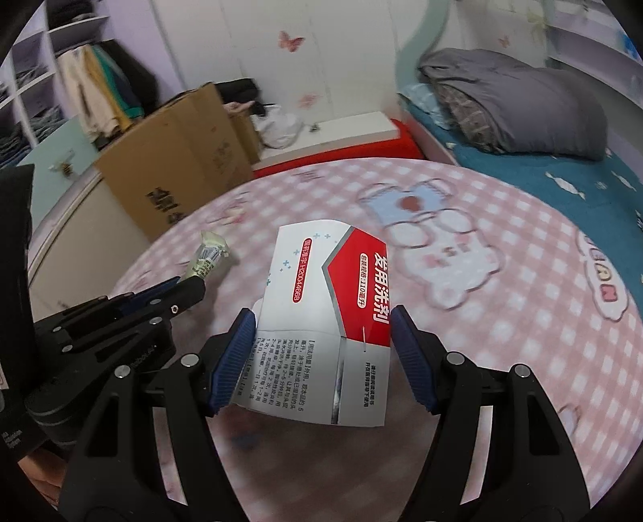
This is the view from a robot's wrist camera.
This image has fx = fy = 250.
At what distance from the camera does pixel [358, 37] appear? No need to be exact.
869 mm
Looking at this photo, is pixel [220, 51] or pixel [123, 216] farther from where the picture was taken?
pixel [220, 51]
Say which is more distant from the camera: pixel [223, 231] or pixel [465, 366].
pixel [223, 231]
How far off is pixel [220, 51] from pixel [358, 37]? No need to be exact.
684 mm
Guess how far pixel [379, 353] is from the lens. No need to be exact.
101 mm
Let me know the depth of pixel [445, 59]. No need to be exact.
779 mm
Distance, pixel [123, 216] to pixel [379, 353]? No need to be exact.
1038 mm
